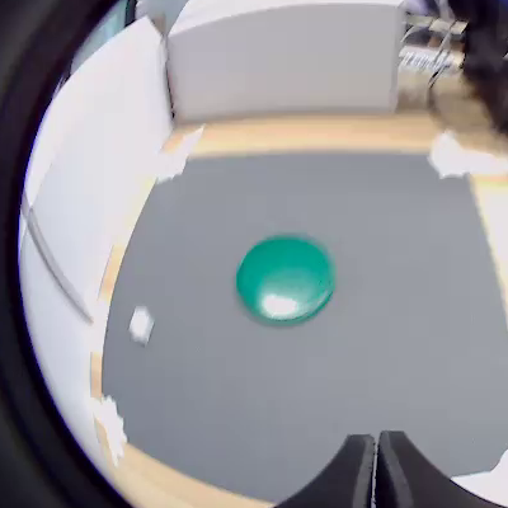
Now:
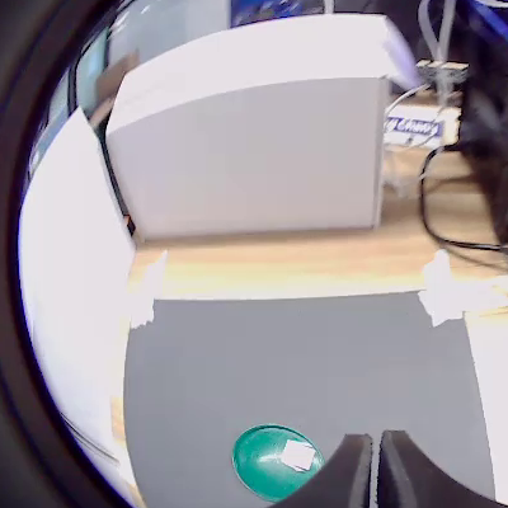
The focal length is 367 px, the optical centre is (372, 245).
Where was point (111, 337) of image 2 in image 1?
[131, 197]
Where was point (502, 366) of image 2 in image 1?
[505, 216]
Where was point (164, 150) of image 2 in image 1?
[224, 40]
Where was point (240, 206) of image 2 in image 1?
[280, 86]
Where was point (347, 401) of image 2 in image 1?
[362, 224]
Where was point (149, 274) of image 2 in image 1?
[184, 144]
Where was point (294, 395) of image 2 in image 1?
[312, 218]
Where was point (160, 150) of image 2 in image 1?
[221, 40]
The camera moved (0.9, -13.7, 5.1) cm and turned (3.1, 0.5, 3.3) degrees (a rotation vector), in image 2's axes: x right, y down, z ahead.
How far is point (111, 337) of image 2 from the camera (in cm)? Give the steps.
In image 1: (131, 197)
Lens distortion: too large to triangulate
Depth by eye ~ 28.5 cm
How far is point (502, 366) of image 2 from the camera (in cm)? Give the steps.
In image 1: (505, 216)
Lens distortion: too large to triangulate
Depth by eye ~ 31.0 cm
